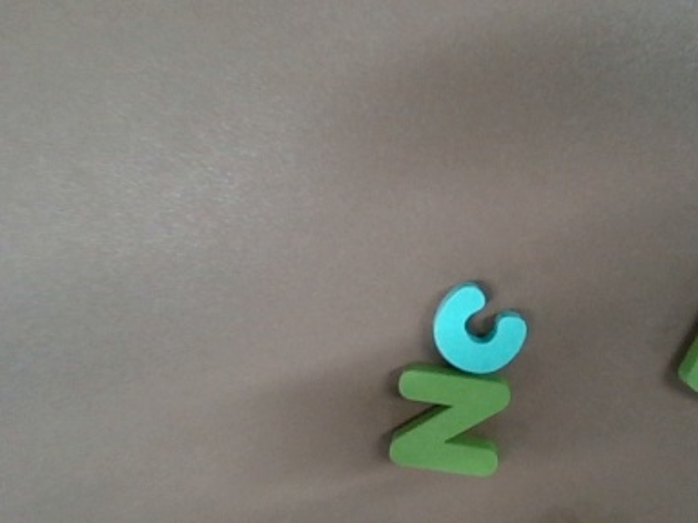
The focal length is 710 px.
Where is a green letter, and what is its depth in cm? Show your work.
Pixel: (431, 441)
Endpoints: (442, 471), (457, 372)
Size in pixels = sqrt((457 - 442)^2 + (471 - 372)^2) = 100 px
Actual size ≈ 3.0 cm
Distance = focal length * actual size / size in pixels = 710 * 3.0 / 100 = 21.3 cm
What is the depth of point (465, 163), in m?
0.194
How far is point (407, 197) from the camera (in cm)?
19.6
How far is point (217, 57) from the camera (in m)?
0.188
